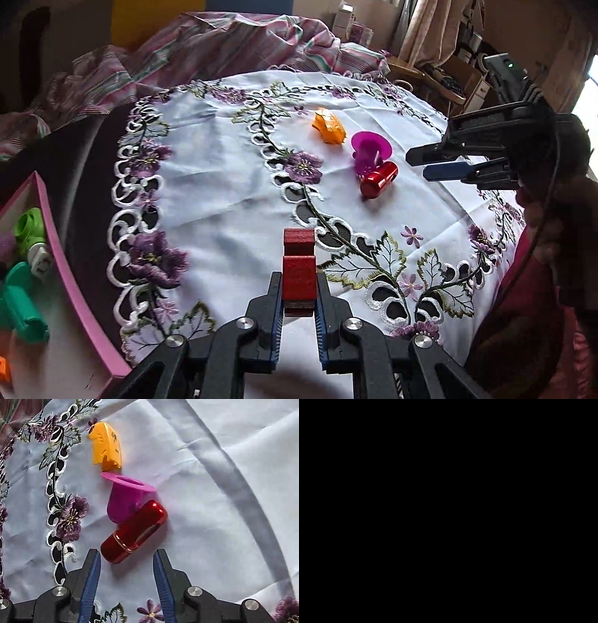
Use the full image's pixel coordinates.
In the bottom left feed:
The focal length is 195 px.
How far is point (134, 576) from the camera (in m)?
0.182
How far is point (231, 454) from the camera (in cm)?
17.7
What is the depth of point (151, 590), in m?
0.170
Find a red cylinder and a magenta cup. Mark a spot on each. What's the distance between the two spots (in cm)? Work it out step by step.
Red cylinder: at (134, 531), depth ≈ 17.6 cm
Magenta cup: at (126, 499), depth ≈ 18.6 cm
Gap across the image ≈ 3.0 cm
Depth gap = 18.6 − 17.6 = 1.0 cm
Total distance = √(gap across the image² + depth gap²) = √(3.0² + 1.0²) = 3.2 cm
